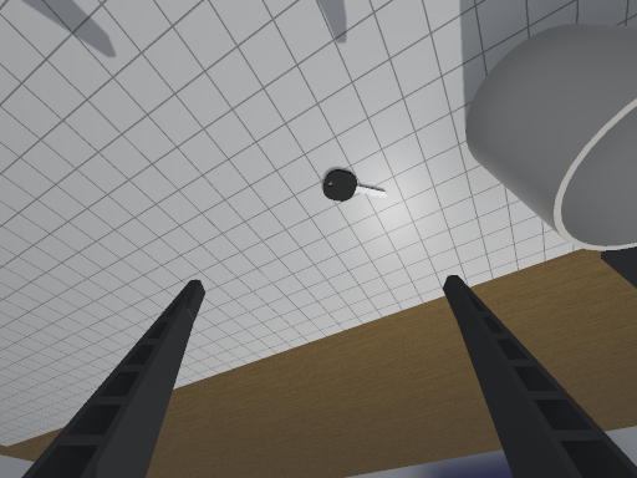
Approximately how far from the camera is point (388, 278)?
0.934 feet

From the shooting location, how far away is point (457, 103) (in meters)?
0.183

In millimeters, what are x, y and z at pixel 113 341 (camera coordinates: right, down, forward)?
(-245, 123, 339)

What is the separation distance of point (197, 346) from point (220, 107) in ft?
0.954

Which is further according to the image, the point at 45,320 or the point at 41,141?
the point at 45,320

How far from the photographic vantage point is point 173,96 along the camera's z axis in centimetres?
17.5

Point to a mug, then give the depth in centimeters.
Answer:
[559,126], 12.1 centimeters

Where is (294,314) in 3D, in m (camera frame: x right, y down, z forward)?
(-0.027, 0.084, 0.317)

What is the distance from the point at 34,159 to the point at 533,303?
2006 mm

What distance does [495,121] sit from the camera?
15.9 cm

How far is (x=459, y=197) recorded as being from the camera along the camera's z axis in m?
0.227

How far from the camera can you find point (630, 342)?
1.888 metres

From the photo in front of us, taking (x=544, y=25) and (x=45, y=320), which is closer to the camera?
(x=544, y=25)

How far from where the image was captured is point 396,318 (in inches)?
63.98

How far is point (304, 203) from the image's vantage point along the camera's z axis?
22.6 centimetres

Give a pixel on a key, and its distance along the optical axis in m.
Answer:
[346,186], 0.214 m

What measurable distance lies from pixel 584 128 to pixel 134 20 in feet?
0.717

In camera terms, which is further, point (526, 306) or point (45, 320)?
point (526, 306)

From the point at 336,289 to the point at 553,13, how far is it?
0.249 meters
